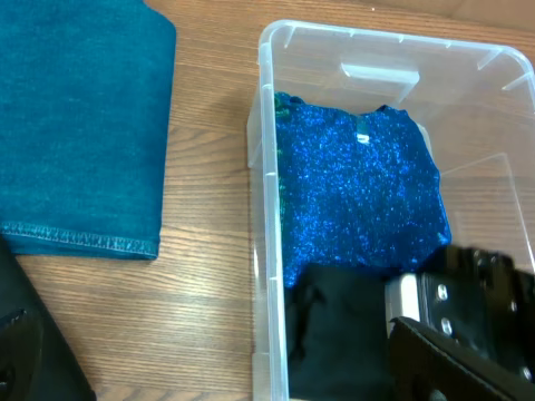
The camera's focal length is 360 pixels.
Suppose a robot must pull the sparkly blue cloth at pixel <362, 191>, not push it, so it lines up with the image centre. Which side of the sparkly blue cloth at pixel <362, 191> should the gripper hold, left or right?
left

Is the folded teal towel at pixel <50, 123> less or more of a hazard to an arm working on the left side of the view than to one on the right?
more

